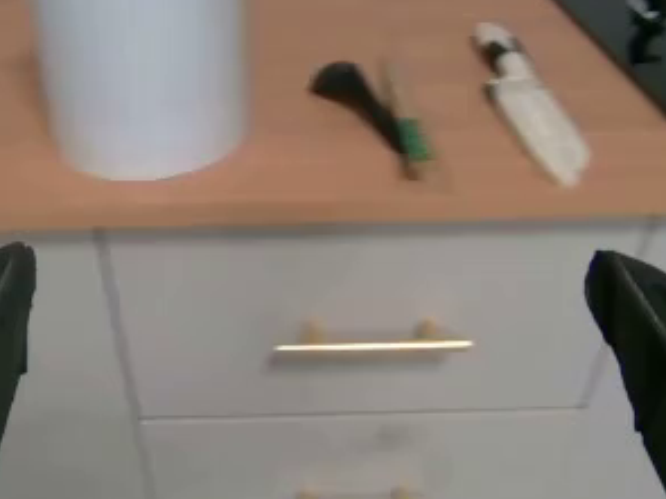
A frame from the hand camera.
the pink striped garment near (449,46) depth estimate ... no pink striped garment in this image
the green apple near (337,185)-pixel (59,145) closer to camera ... not in frame
